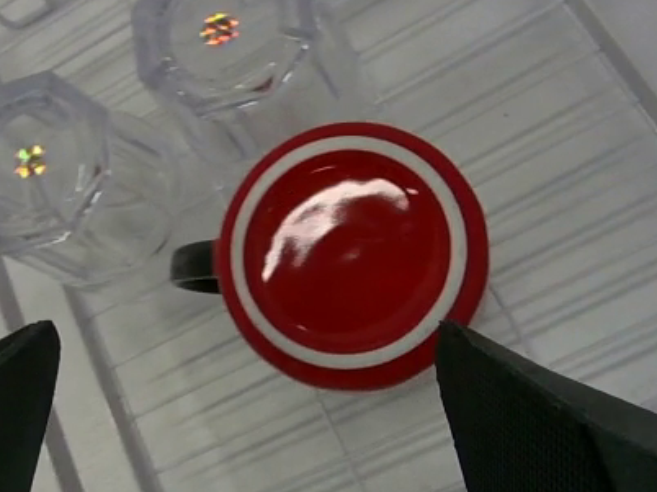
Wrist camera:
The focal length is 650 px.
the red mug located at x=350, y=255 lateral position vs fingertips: Right 32 mm.
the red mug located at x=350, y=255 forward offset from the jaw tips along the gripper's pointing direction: 39 mm.
